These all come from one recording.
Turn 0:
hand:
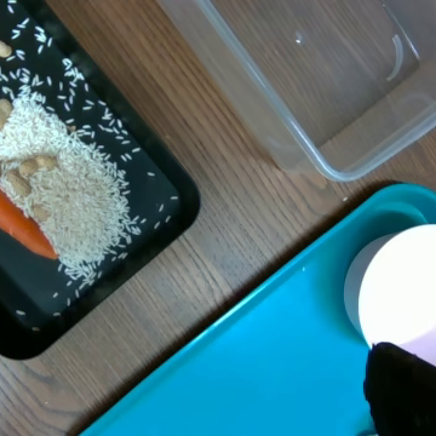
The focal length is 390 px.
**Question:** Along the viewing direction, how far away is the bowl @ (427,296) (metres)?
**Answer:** 0.333 metres

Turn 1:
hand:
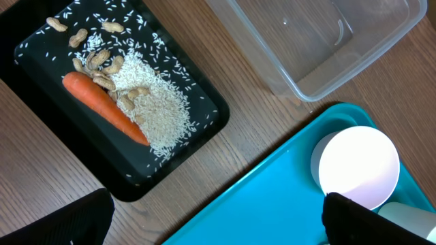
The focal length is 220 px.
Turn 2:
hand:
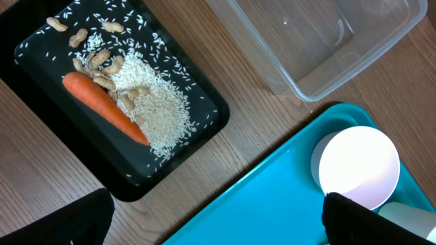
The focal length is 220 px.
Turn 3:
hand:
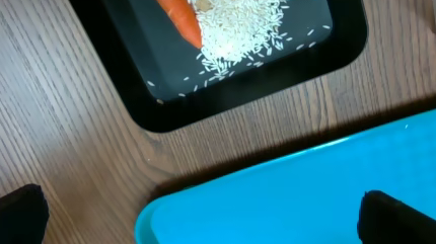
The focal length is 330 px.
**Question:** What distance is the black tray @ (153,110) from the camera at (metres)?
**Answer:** 0.284 metres

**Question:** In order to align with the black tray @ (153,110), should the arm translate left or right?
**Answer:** Left

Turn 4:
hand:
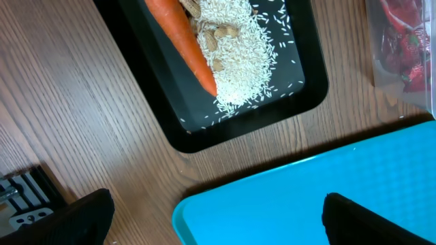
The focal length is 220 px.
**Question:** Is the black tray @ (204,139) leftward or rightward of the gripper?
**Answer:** Left

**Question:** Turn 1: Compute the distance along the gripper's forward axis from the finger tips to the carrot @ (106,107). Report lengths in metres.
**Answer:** 0.195 metres

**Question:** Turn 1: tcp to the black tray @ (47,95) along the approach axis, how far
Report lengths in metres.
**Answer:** 0.212 metres

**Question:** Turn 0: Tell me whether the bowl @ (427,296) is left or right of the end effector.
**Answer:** Right

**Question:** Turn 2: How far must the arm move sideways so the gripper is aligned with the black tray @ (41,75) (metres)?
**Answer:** Left 0.240 metres

